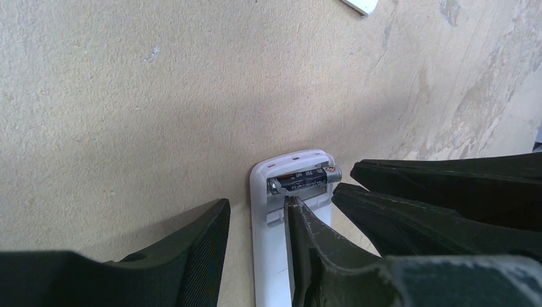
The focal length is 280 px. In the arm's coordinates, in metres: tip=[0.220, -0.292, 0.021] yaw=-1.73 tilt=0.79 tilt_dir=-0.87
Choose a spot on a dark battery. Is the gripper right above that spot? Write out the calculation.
Dark battery: pixel (300, 180)
Going straight down, the gripper lands at: (260, 200)
Gap right in the image ≈ 0.023 m
Gap up in the image ≈ 0.008 m
Image right, in the arm's axes = (cos(yaw), sin(yaw)) = (cos(-1.73), sin(-1.73)) = (-0.159, -0.987)
Image up, in the arm's axes = (-sin(yaw), cos(yaw)) = (0.987, -0.159)
Move = gap right · image right + gap up · image up = 0.023 · (-0.159, -0.987) + 0.008 · (0.987, -0.159) = (0.004, -0.024) m
Target = tip + move = (0.220, -0.292) + (0.004, -0.024) = (0.224, -0.316) m
Length of the move = √(0.004² + (-0.024)²) = 0.024 m
Lined up (within 0.02 m)? 0.024 ≥ 0.02, so no
